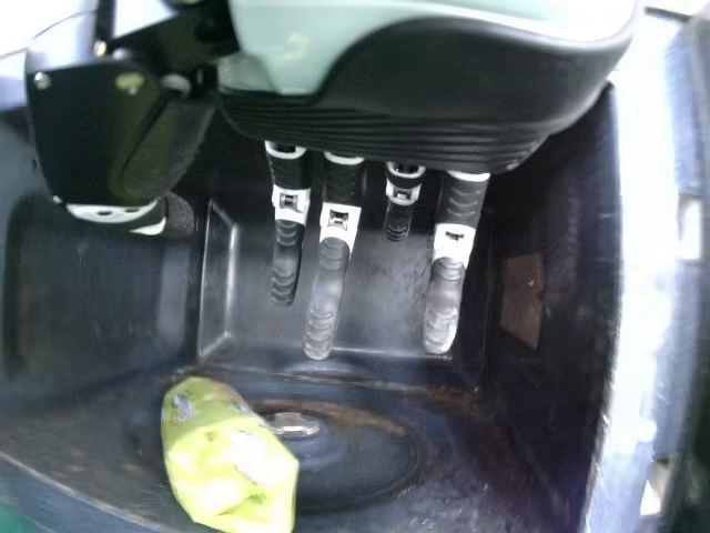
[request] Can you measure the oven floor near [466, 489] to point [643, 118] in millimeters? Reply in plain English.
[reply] Straight line: 194 mm.
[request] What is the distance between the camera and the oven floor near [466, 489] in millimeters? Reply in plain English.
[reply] I'd estimate 187 mm.
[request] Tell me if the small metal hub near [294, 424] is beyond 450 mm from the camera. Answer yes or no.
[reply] no
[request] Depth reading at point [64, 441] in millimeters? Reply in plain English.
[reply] 169 mm, roughly.
